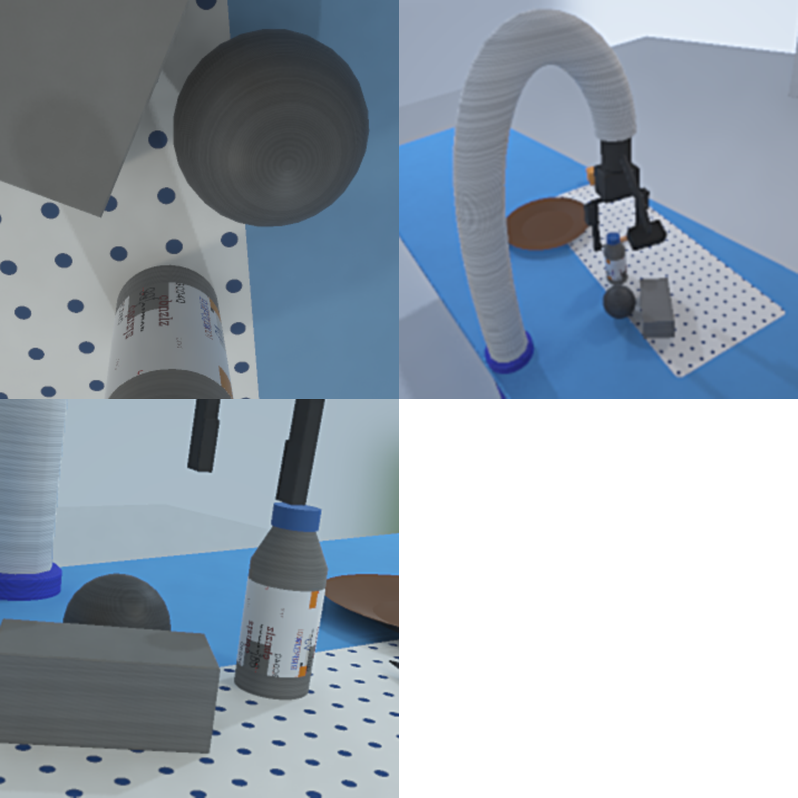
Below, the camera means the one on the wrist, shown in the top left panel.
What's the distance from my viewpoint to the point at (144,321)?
about 21.2 centimetres
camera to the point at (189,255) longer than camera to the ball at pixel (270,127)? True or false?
true
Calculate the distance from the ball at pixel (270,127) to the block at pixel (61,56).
about 6.5 centimetres
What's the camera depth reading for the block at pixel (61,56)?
about 16.3 centimetres
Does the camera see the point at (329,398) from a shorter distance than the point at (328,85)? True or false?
false
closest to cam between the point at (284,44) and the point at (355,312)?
the point at (284,44)
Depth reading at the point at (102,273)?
about 24.8 centimetres
